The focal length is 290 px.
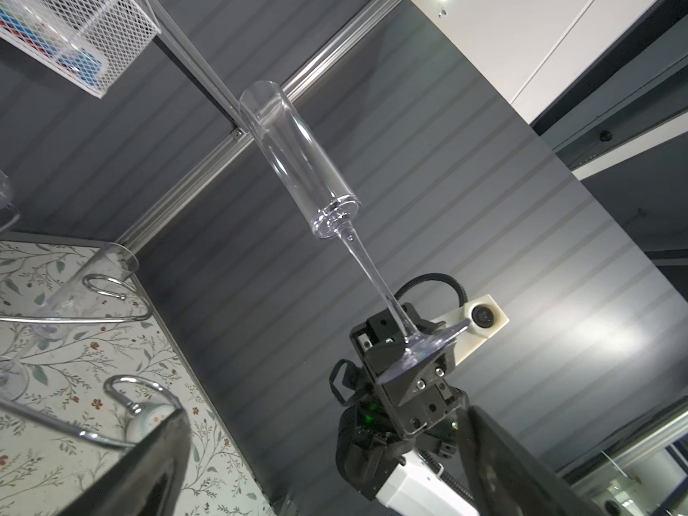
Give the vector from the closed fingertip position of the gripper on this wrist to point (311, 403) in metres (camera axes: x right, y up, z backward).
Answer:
(-0.072, -0.277, -0.599)

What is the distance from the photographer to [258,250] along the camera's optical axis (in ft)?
2.372

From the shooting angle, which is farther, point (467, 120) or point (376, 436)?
point (467, 120)

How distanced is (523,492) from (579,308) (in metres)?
0.730

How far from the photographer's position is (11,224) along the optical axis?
0.478m

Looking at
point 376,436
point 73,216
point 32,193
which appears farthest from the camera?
point 73,216

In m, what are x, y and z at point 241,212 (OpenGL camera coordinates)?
(-0.269, 0.111, -0.733)

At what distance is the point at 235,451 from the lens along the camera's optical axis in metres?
0.630

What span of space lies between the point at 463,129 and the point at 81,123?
2.448 ft

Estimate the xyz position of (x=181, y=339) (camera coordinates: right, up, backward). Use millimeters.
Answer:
(-432, -201, -739)

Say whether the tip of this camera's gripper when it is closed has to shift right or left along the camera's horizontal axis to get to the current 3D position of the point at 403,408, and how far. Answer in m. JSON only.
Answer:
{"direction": "right", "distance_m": 0.057}

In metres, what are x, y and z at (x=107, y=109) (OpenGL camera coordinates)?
(-0.405, 0.237, -0.468)

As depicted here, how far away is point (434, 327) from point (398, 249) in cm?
45.6

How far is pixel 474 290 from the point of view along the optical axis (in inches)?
26.08

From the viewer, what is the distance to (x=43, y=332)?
431 millimetres

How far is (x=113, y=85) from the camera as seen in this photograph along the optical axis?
0.447m

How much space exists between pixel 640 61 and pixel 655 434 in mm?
2514

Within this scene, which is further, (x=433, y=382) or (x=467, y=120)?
(x=467, y=120)

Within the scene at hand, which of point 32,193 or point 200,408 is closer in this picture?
point 32,193

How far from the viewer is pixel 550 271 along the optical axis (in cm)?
64.6

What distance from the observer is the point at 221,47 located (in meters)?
0.523

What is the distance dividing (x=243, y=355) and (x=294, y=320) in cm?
16.0

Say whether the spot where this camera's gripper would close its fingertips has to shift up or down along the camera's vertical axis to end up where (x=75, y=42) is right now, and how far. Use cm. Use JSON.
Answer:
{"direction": "up", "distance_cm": 26.5}

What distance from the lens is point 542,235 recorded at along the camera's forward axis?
0.650 metres

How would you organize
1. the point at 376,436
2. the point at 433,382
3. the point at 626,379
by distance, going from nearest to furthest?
the point at 433,382 < the point at 376,436 < the point at 626,379

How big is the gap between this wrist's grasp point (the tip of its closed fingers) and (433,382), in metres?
0.199

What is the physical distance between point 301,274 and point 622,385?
2.323ft
